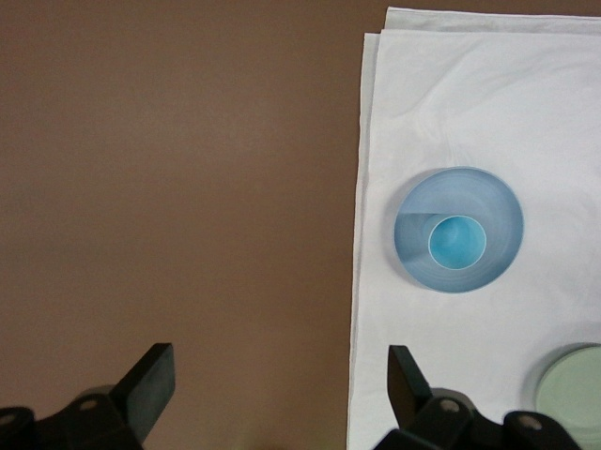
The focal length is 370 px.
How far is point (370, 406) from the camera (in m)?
0.636
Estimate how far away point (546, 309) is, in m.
0.588
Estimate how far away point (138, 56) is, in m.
0.553
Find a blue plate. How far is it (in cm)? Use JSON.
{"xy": [462, 191], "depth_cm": 56.1}
